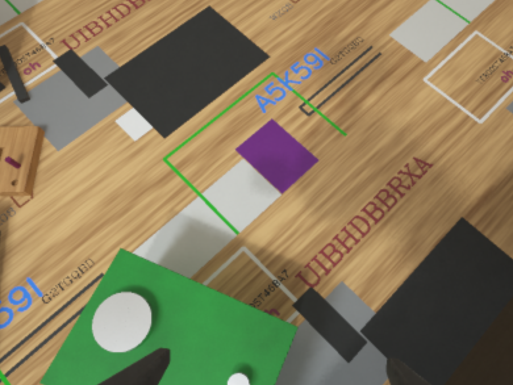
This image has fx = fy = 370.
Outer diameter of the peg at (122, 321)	38 millimetres
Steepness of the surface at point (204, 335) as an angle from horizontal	0°
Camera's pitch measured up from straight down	23°
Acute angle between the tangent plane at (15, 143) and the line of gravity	90°
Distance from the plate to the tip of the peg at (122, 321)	8 millimetres
